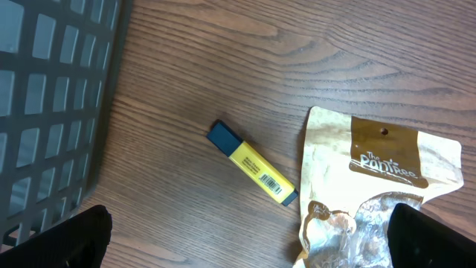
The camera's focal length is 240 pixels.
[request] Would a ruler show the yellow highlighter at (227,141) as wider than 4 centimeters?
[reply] No.
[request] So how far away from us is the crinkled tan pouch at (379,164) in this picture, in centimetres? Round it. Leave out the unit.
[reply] 23
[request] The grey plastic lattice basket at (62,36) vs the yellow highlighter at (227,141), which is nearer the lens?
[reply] grey plastic lattice basket
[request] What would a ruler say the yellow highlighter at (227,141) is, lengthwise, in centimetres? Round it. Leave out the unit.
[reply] 11
